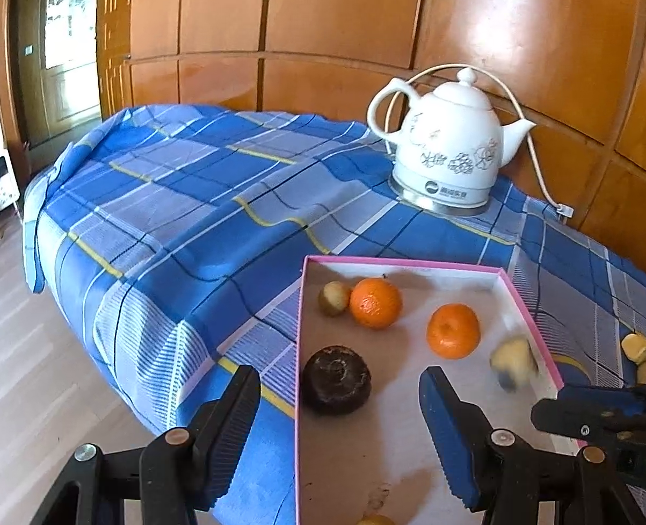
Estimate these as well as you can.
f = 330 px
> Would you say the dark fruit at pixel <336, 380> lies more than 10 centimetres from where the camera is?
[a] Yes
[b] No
[a] Yes
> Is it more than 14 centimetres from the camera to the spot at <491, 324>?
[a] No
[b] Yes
[b] Yes
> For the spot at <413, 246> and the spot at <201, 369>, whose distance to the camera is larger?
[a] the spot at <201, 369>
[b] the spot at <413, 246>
[b] the spot at <413, 246>
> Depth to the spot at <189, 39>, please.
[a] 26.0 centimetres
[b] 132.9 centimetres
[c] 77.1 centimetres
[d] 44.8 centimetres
[c] 77.1 centimetres
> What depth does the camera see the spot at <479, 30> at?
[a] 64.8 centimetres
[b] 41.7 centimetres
[b] 41.7 centimetres
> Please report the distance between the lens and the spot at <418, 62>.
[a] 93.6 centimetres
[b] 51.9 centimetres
[b] 51.9 centimetres
